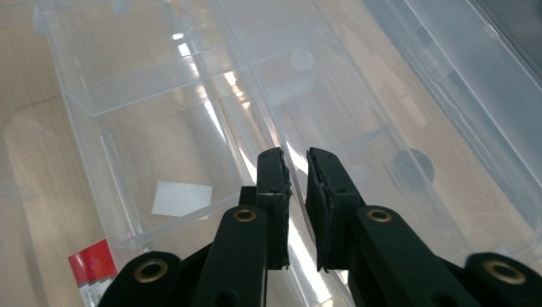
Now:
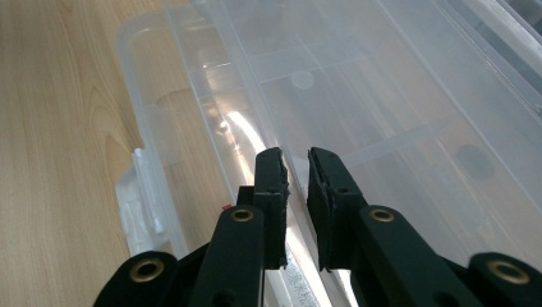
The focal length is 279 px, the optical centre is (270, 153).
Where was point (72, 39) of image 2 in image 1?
out of view
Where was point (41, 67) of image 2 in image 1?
out of view
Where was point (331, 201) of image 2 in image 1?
on the gripper
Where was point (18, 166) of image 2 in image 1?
out of view
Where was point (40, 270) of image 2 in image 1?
out of view
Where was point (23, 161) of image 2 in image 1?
out of view
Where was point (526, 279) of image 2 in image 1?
on the gripper
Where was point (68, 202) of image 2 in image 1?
out of view
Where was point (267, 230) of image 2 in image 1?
on the gripper
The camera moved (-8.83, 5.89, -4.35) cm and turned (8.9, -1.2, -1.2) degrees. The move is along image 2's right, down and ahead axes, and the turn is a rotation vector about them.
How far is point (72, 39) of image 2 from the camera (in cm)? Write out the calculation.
Match in image 1: out of view, so can't triangulate
Depth ~ 35.0 cm
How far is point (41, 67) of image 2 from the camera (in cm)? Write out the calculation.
Match in image 1: out of view, so can't triangulate
Depth ~ 32.5 cm
